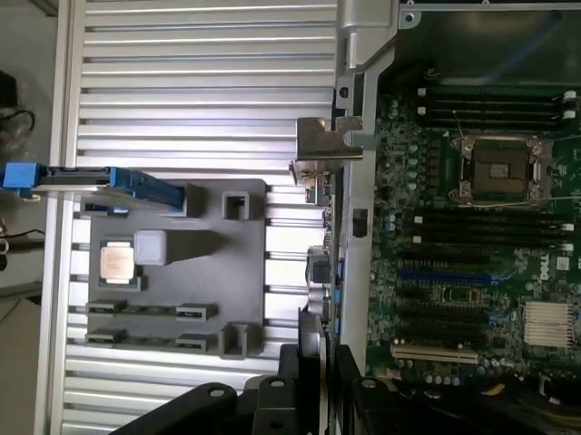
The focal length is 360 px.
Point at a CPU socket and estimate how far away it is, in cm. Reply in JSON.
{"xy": [503, 168], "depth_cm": 37.0}
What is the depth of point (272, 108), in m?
0.42
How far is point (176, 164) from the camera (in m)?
0.43
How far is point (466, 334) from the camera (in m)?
0.37
